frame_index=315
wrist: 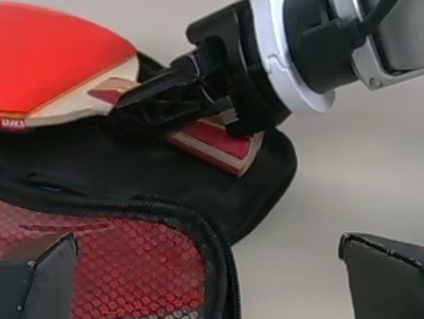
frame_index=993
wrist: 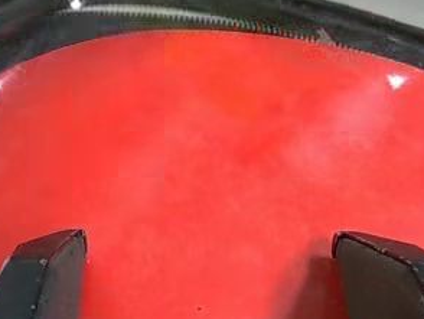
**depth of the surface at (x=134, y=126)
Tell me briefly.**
The surface at (x=134, y=126) sits 13cm from the camera.

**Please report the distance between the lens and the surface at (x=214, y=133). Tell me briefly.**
Measured from the camera, the surface at (x=214, y=133) is 13cm away.

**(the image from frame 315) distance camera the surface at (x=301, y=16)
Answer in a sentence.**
Seen from the camera, the surface at (x=301, y=16) lies at a depth of 26cm.

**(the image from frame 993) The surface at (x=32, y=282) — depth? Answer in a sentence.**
The surface at (x=32, y=282) has a depth from the camera of 7cm.

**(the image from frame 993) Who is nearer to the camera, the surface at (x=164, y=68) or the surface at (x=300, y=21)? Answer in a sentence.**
For the surface at (x=164, y=68) versus the surface at (x=300, y=21), closer to the camera is the surface at (x=164, y=68).

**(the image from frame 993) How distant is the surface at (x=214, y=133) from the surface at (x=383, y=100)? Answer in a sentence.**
From the surface at (x=383, y=100) to the surface at (x=214, y=133) it is 4cm.

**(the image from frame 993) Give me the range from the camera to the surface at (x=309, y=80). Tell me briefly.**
Measured from the camera, the surface at (x=309, y=80) is 14cm away.

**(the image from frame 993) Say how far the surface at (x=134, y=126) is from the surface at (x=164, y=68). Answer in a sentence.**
Measured point to point, the surface at (x=134, y=126) and the surface at (x=164, y=68) are 2cm apart.

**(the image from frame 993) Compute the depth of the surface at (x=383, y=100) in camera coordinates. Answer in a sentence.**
The z-distance from the camera to the surface at (x=383, y=100) is 14cm.

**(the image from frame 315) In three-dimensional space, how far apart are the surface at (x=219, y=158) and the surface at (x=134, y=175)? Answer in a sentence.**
distance from the surface at (x=219, y=158) to the surface at (x=134, y=175) is roughly 5cm

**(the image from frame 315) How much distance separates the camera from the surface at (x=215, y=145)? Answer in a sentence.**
The estimated depth of the surface at (x=215, y=145) from the camera is 31cm.

